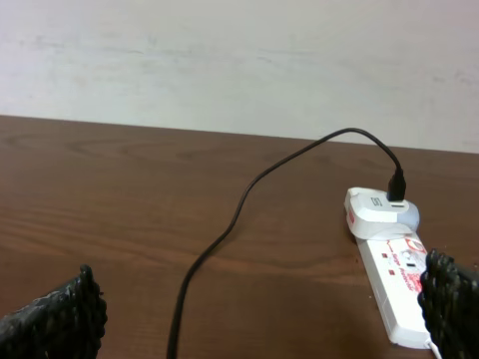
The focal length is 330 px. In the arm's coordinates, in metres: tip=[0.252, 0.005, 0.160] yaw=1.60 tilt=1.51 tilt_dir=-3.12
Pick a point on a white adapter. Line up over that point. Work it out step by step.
White adapter: at (382, 220)
Where the gripper would land: below the picture
Gap right in the picture ≈ 0.138 m
Gap up in the picture ≈ 0.199 m
Picture right, in the arm's axes = (cos(yaw), sin(yaw)) = (cos(1.60), sin(1.60)) = (-0.029, 1.000)
Picture up, in the arm's axes = (-sin(yaw), cos(yaw)) = (-1.000, -0.029)
Move = gap right × picture right + gap up × picture up = 0.138 × (-0.029, 1.000) + 0.199 × (-1.000, -0.029) = (-0.203, 0.132) m
Goal = tip + move = (0.252, 0.005) + (-0.203, 0.132) = (0.049, 0.137) m
Length of the move = √((-0.203)² + 0.132²) = 0.242 m
Lined up to begin with (within 0.02 m)? 0.242 ≥ 0.02, so no
